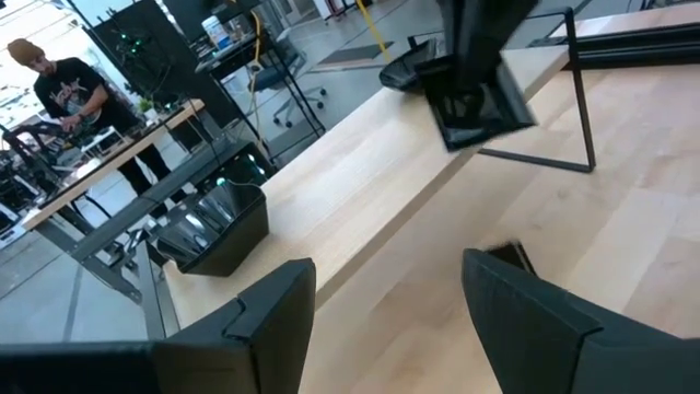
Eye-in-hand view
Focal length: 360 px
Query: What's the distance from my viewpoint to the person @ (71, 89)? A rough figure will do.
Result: 97 inches
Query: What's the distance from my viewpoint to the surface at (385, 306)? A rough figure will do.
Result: 15 inches
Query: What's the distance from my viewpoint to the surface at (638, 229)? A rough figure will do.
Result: 12 inches
